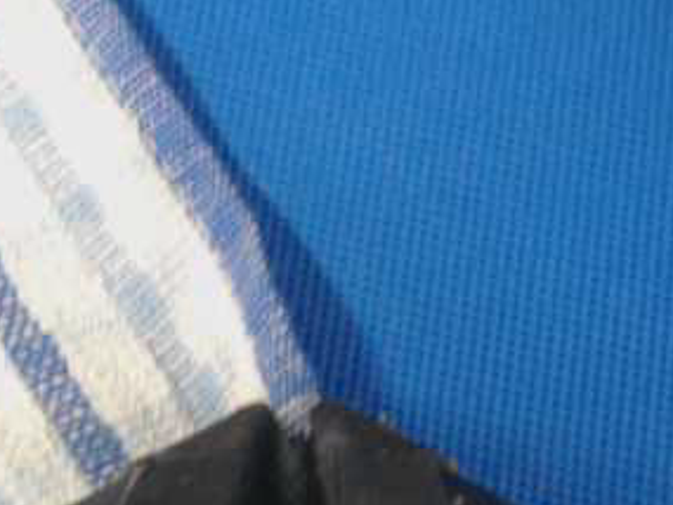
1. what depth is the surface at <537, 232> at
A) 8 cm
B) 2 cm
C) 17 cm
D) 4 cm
C
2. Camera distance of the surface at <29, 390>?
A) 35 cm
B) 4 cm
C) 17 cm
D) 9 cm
C
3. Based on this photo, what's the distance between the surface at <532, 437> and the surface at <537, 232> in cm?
2 cm
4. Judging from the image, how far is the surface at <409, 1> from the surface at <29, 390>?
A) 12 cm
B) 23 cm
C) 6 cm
C
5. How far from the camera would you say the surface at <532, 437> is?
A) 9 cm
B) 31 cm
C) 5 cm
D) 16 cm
D
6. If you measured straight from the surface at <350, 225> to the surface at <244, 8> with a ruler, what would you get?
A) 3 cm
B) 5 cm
A
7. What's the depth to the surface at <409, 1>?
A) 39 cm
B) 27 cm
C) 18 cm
C
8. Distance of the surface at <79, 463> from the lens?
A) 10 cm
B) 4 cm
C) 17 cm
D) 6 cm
C
